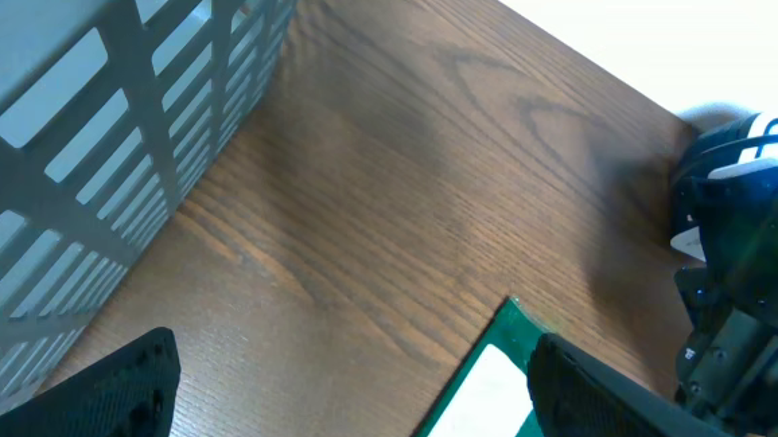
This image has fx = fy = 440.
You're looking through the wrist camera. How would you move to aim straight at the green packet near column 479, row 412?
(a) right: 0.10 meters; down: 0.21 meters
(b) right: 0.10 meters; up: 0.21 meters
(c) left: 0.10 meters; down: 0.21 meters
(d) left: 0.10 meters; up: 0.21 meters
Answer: a
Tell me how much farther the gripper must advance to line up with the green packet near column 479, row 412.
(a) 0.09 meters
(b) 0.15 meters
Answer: b
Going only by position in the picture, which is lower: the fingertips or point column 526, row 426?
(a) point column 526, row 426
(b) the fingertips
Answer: a
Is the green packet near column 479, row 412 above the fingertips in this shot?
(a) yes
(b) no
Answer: b
